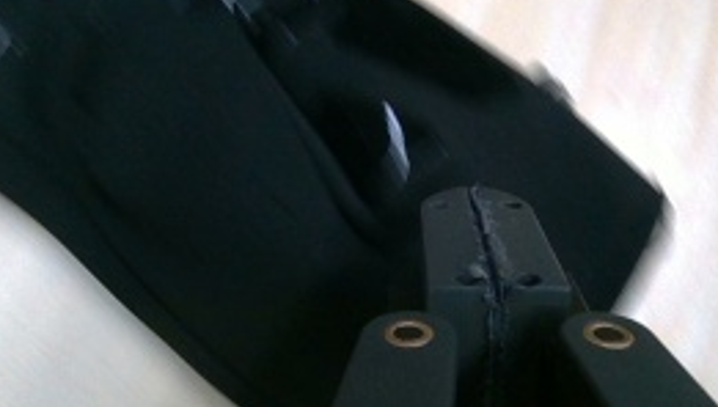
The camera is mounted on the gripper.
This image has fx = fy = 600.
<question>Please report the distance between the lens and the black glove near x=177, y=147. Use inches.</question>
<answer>Roughly 4.9 in from the viewpoint.</answer>
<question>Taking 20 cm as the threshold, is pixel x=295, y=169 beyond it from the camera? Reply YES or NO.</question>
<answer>NO</answer>
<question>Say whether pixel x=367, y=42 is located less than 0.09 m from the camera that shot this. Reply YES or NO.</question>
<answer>NO</answer>
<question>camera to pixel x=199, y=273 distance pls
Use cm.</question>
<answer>About 11.5 cm.</answer>
